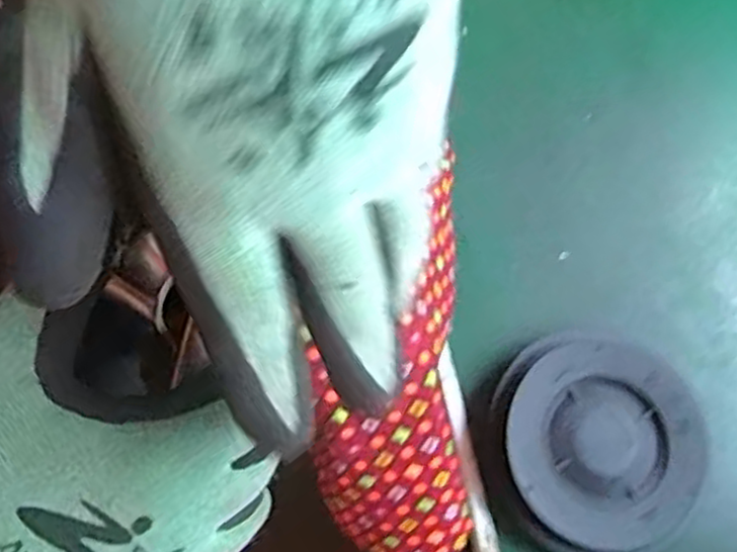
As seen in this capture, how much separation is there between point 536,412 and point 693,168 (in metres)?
0.199

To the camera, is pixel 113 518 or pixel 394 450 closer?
pixel 113 518

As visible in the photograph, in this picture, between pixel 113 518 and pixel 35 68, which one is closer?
pixel 35 68

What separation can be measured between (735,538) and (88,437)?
384 millimetres

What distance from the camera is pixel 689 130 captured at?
1.609 feet

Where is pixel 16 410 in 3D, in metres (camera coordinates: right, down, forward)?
(-0.090, 0.034, 0.191)

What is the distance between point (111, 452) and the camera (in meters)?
0.196

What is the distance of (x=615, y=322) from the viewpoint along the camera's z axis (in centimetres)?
45.2

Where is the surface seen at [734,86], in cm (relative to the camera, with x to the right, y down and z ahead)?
(25.6, -13.4, 50.2)

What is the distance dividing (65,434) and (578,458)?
0.301m

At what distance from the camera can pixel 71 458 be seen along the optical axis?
0.193 m

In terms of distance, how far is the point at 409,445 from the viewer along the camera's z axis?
14.11 inches

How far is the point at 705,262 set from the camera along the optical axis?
466mm

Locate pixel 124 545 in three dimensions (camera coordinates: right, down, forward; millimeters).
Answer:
(-64, 70, 201)

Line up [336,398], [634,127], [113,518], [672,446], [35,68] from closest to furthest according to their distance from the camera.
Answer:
[35,68] → [113,518] → [336,398] → [672,446] → [634,127]

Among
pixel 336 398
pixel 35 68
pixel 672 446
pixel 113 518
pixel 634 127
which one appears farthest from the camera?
pixel 634 127

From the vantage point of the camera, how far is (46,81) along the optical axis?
12.9cm

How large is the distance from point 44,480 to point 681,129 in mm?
446

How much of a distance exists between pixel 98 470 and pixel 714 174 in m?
0.426

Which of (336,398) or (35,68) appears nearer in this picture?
(35,68)

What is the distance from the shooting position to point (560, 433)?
0.420m

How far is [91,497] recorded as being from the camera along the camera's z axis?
193 mm

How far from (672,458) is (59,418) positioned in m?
0.337
